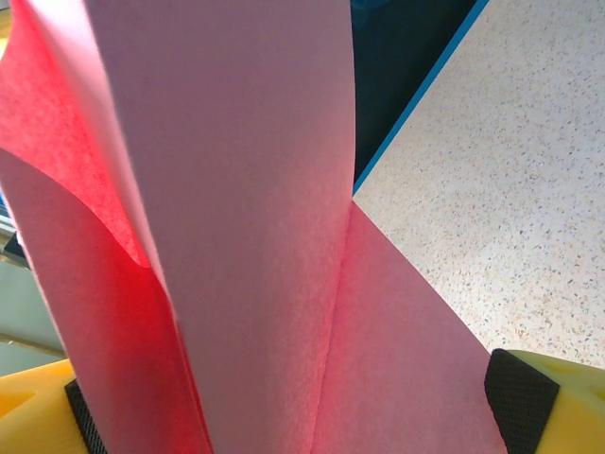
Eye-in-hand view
Of pixel (520, 179) and pixel (383, 368), the one farther from the camera is pixel (520, 179).
The distance between the lens and pixel (376, 406) is 10.0 cm.
The distance between the lens and pixel (414, 218) is 53.2 cm.
The depth at pixel (127, 224) is 7.2 cm.
The depth of pixel (414, 163) is 59.3 cm.
Relative to the camera, pixel (445, 18) sits at a depth of 67.1 cm.
